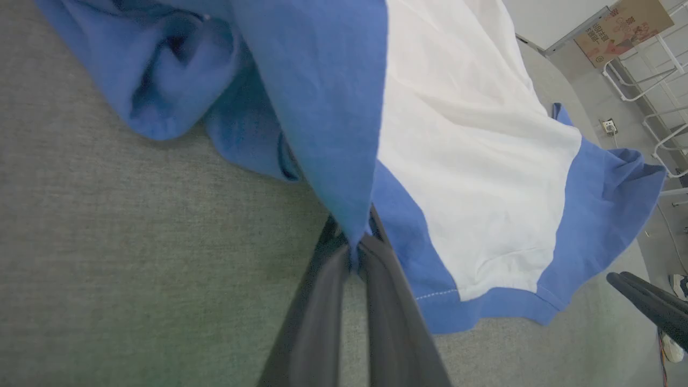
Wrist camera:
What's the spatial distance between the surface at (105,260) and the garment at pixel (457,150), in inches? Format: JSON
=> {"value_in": 8.2}
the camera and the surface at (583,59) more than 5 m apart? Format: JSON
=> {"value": false}
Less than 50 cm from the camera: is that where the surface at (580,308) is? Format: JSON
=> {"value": true}
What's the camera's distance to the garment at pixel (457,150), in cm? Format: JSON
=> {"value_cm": 19.7}
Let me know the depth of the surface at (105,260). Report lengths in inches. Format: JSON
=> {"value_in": 3.6}
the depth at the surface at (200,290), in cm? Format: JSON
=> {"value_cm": 10.1}
